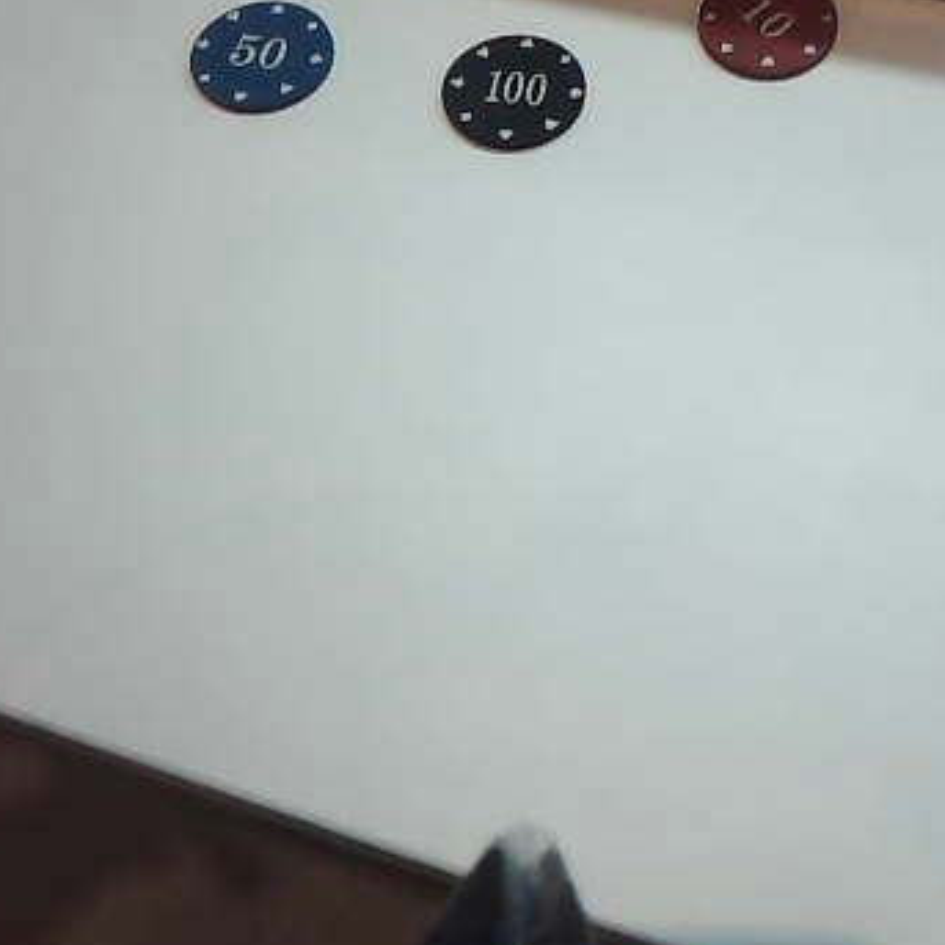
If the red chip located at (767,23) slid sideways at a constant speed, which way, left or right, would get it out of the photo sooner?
right

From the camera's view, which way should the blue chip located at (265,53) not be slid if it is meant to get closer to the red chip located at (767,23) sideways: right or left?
left

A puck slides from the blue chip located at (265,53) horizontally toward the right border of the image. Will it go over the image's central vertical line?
yes

